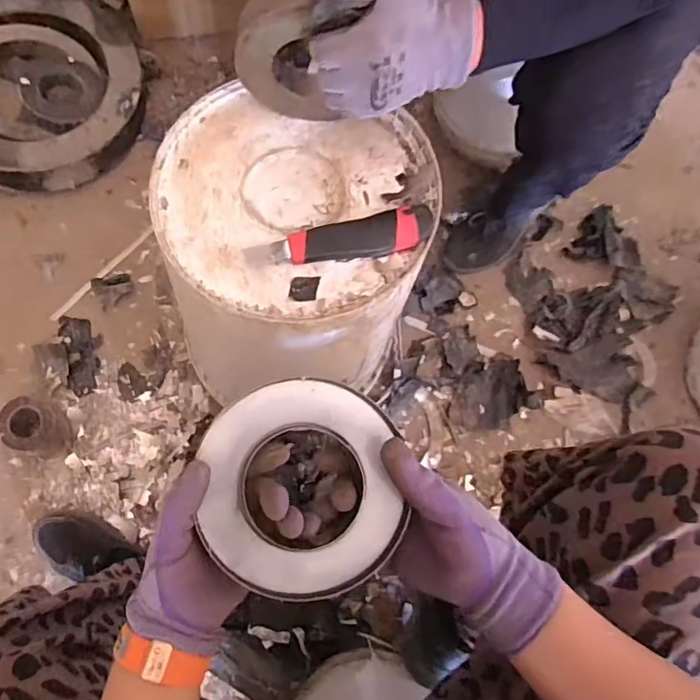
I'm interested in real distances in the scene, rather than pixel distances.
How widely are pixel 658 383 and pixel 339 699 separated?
28.34 inches

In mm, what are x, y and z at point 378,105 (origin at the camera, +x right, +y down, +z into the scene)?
(18, -207, 495)

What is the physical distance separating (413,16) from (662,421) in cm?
76.0

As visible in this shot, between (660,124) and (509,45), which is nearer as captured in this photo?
(509,45)

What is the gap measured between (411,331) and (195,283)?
498 mm

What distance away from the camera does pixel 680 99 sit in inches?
45.43

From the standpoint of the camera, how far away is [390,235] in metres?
0.533

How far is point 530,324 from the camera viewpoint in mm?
969

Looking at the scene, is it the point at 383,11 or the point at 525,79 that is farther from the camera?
the point at 525,79

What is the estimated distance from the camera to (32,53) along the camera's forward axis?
3.214 feet

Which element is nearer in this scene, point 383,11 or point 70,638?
point 70,638

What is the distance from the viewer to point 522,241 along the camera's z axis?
1.010 meters

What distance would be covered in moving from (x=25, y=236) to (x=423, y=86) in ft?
2.513

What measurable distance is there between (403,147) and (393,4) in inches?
6.06

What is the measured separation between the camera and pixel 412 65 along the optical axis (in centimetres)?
48.2

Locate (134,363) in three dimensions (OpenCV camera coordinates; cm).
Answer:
(-37.0, 2.4, 85.8)

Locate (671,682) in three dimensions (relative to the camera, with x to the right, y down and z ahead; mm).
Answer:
(181, 192, 315)

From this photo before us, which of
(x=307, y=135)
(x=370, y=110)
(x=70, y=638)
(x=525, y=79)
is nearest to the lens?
(x=70, y=638)

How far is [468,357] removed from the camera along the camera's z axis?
3.073 ft

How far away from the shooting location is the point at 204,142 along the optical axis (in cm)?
56.8

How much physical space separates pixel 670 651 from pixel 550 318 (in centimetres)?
65.4

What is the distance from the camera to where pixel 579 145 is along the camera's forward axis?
2.050 feet

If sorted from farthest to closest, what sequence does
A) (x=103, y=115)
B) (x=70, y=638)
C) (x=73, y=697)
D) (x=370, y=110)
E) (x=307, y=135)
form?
(x=103, y=115)
(x=307, y=135)
(x=370, y=110)
(x=70, y=638)
(x=73, y=697)
